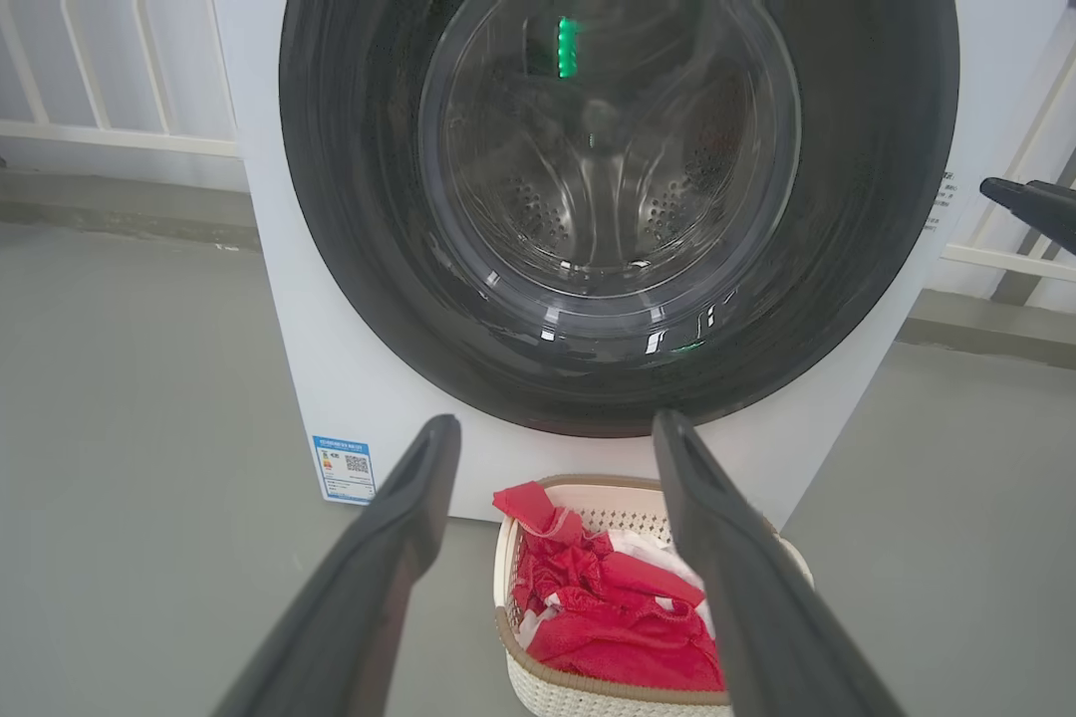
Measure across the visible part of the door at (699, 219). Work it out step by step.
Actual span: about 47.7 cm
Edge pixels: (306, 219), (921, 219)
Apparent span = 921 - 306 = 615 px
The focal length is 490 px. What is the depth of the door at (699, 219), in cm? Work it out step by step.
Depth = focal length * actual span / apparent span = 490 * 47.7 / 615 = 38.0 cm
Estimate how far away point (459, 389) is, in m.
0.48
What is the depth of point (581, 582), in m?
0.54
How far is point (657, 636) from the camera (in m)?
0.50
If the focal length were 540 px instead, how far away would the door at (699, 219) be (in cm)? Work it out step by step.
Depth = focal length * actual span / apparent span = 540 * 47.7 / 615 = 41.9 cm
